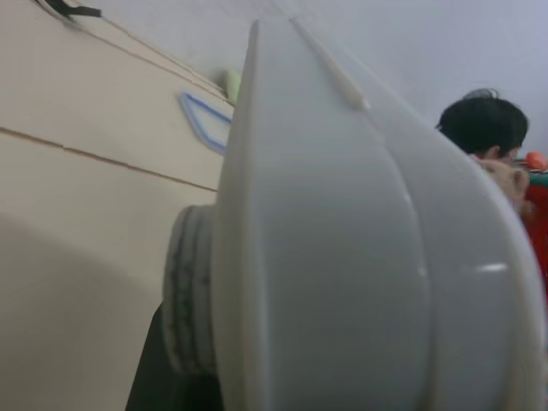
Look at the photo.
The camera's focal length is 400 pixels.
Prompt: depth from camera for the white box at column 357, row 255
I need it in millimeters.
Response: around 54 mm

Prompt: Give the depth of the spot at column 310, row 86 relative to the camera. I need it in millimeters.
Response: around 79 mm

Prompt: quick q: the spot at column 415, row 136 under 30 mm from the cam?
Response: nope

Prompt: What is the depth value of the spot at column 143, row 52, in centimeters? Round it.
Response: around 46 cm

